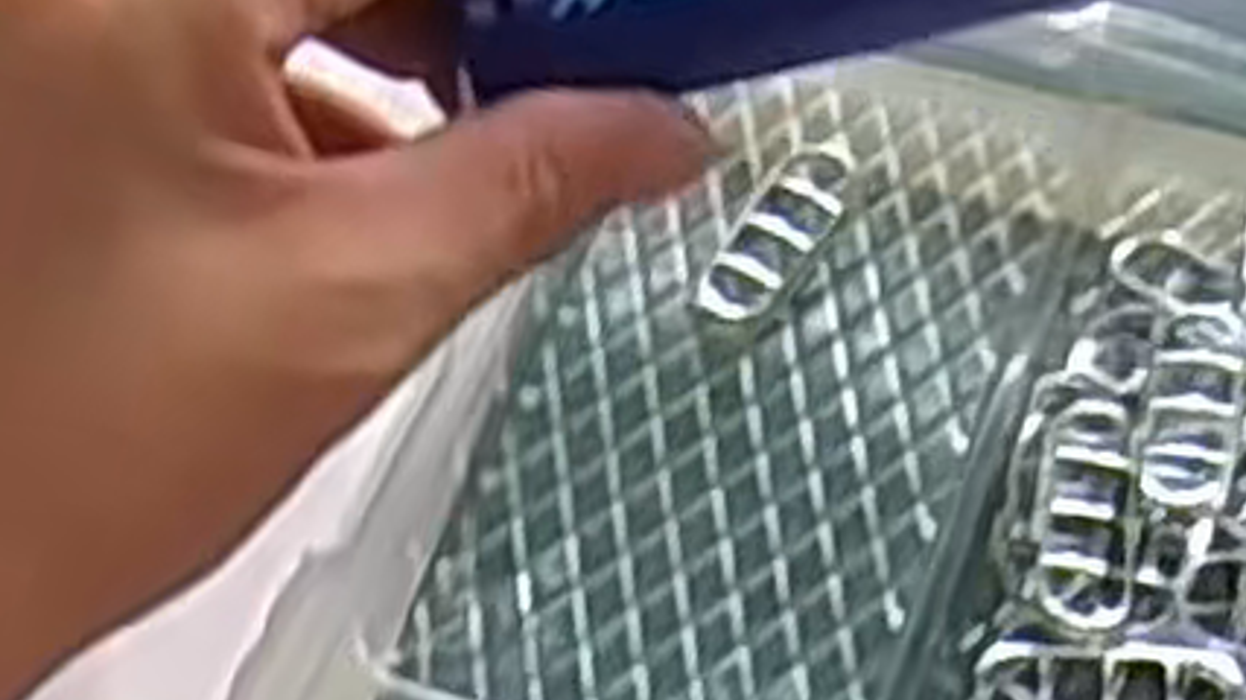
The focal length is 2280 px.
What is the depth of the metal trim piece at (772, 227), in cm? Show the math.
Edge pixels: (842, 148), (707, 328)
Physical size ≈ 5.1 cm
Size in pixels = √((842 − 707)² + (328 − 148)²) = 225 px
Distance from the camera = focal length × physical size / size in pixels = 2280 × 5.1 / 225 = 51.7 cm
